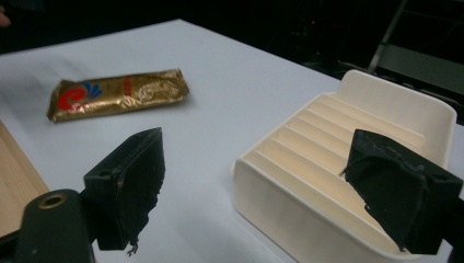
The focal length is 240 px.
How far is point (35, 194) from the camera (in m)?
0.259
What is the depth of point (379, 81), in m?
0.301
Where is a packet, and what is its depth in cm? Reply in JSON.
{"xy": [108, 95], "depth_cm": 34.6}
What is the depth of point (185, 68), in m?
0.485
